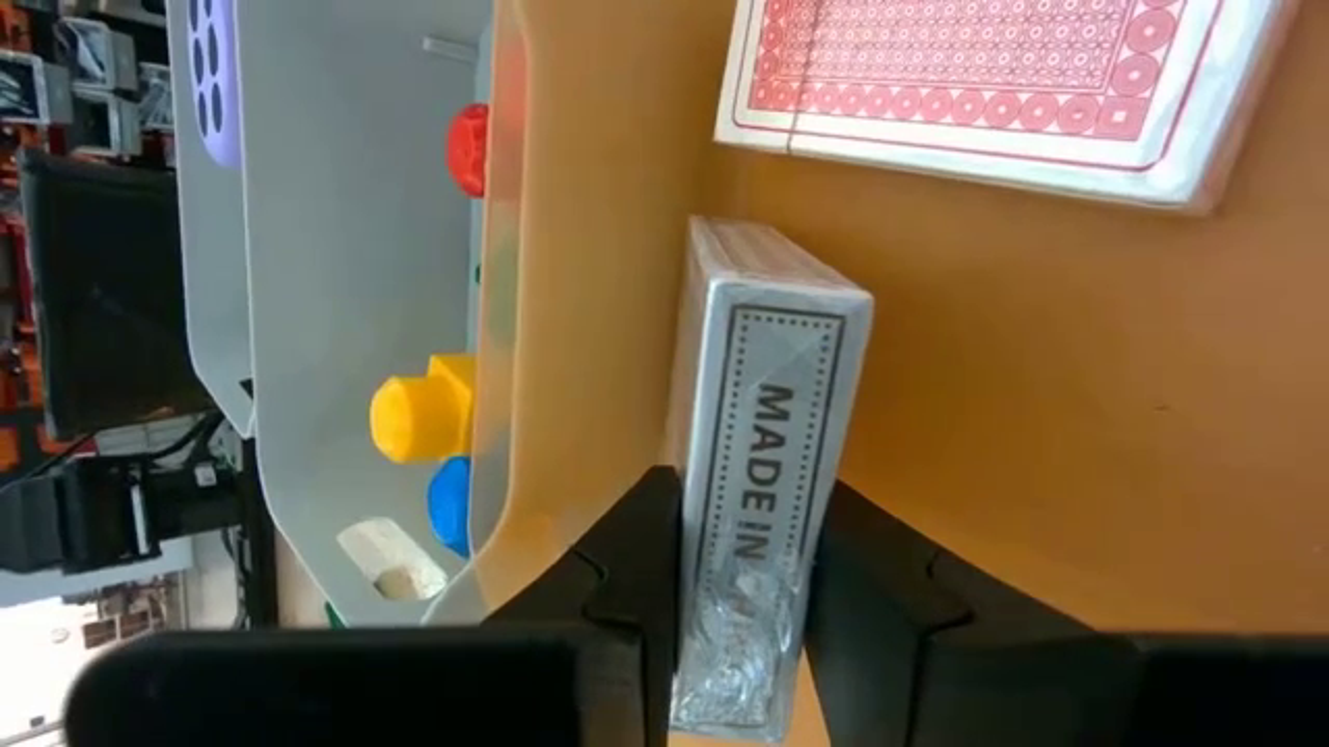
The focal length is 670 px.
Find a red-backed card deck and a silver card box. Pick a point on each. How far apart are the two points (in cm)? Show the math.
Red-backed card deck: pixel (977, 84), depth ≈ 10.8 cm
Silver card box: pixel (758, 478), depth ≈ 8.2 cm
Difference across the image ≈ 7.2 cm
Depth difference = 10.8 − 8.2 = 2.6 cm
Distance = √(difference across the image² + depth difference²) = √(7.2² + 2.6²) = 7.7 cm
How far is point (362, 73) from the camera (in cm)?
23.1
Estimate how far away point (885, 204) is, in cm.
13.7
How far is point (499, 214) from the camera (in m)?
0.137
